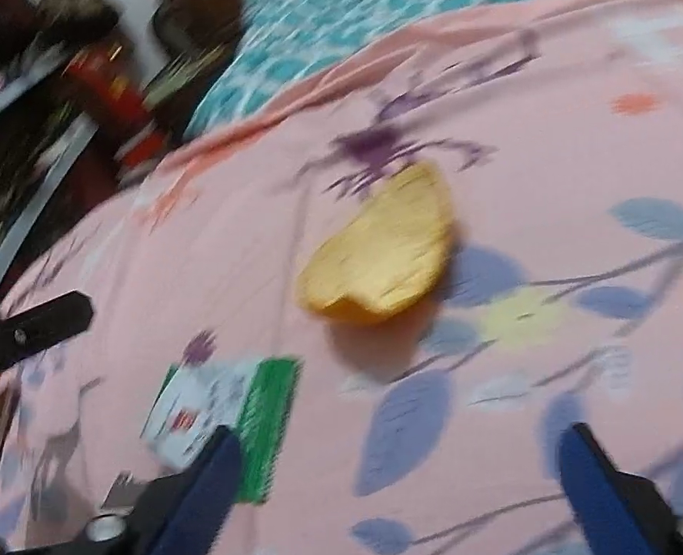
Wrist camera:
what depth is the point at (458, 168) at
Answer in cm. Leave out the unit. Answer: 26.2
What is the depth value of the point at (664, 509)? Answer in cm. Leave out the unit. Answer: 6.3
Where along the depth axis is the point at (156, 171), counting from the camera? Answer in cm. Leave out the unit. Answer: 65.6
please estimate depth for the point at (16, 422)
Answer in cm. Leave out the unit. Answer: 33.1
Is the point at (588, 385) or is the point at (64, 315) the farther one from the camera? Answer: point at (64, 315)
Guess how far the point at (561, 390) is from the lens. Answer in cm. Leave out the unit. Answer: 14.3
